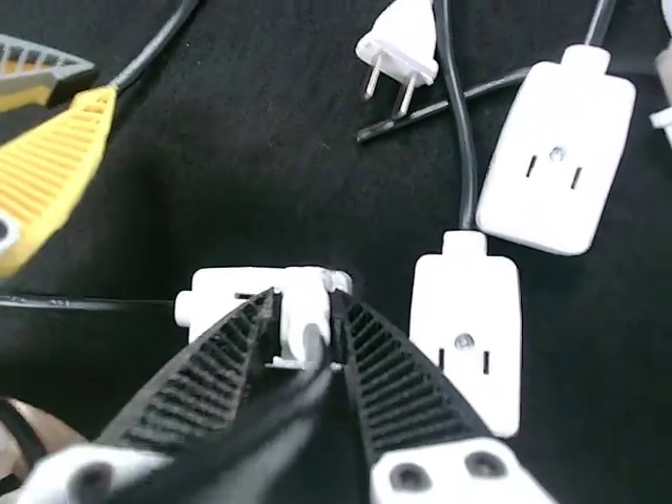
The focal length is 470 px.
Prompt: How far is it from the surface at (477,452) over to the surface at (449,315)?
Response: Roughly 0.069 m

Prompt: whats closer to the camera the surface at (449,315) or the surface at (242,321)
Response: The surface at (242,321)

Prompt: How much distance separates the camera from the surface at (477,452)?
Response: Roughly 0.079 m

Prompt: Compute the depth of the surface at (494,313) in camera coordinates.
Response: Roughly 0.144 m

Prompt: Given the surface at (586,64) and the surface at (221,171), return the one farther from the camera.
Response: The surface at (221,171)

